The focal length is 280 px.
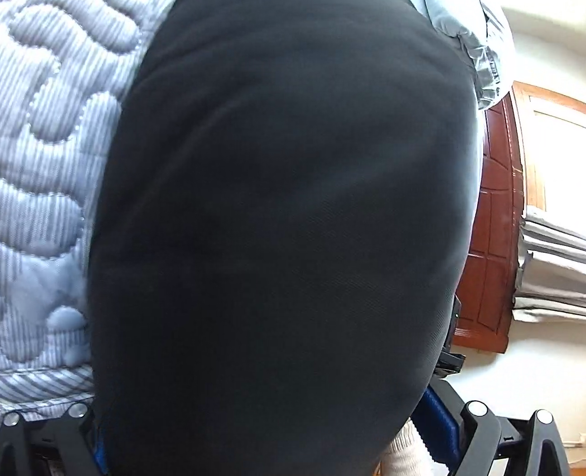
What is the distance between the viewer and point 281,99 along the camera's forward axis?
60 mm

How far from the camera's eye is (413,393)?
70mm

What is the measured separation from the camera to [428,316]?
0.224ft

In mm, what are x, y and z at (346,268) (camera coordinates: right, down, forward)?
(12, 7, 62)

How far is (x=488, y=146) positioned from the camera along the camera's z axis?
1205 millimetres

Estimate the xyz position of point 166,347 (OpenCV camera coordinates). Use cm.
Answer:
(-3.1, 2.6, 5.9)

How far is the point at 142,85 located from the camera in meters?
0.064

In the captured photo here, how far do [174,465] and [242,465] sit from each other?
0.021 meters

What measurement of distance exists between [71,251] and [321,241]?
0.225 ft

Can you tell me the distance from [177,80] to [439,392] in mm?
125

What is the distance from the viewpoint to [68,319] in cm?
6.0

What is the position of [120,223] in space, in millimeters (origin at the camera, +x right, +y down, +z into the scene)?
(-45, -5, 63)

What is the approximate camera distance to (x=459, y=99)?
0.220 ft

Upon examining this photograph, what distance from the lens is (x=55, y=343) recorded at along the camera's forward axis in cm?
5.6

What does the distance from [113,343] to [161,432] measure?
1.13 inches

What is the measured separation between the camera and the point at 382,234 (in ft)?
0.208

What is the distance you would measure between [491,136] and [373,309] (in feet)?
5.584

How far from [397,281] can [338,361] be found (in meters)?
0.025
